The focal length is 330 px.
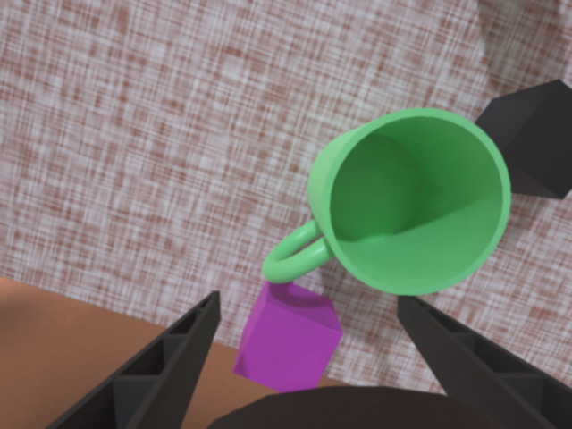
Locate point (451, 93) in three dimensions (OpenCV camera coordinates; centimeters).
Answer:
(10.0, -7.3, 19.9)

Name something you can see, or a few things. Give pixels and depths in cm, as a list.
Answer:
- block (534, 138): 15.5 cm
- cube (288, 338): 17.5 cm
- mug (402, 205): 20.6 cm

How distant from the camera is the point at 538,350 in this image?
0.226 meters

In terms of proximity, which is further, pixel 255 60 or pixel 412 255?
pixel 255 60

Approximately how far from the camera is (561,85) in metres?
0.152

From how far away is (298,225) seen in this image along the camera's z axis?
0.212 meters

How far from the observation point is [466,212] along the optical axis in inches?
6.02

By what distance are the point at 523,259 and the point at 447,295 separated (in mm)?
54

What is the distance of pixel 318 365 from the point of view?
0.584 feet

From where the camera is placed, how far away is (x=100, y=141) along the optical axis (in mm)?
202

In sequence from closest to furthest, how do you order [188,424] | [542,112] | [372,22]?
[542,112]
[372,22]
[188,424]

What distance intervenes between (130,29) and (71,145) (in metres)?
0.078

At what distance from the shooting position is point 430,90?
0.199 metres

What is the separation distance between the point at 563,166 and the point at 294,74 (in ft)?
0.480

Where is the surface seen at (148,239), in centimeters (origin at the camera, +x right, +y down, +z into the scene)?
(-8.8, 1.6, 21.2)

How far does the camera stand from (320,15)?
192 millimetres

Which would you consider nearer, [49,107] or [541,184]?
[541,184]

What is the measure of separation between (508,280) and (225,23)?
240mm
